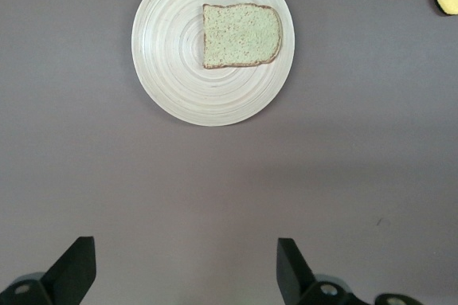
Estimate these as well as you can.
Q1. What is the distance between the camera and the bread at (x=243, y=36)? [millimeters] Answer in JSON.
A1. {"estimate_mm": 569}

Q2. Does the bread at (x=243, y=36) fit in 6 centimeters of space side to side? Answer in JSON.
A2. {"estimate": false}

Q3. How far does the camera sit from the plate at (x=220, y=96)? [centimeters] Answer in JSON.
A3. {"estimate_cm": 60.6}

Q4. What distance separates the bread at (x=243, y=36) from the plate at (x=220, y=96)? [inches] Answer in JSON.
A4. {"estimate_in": 4.7}

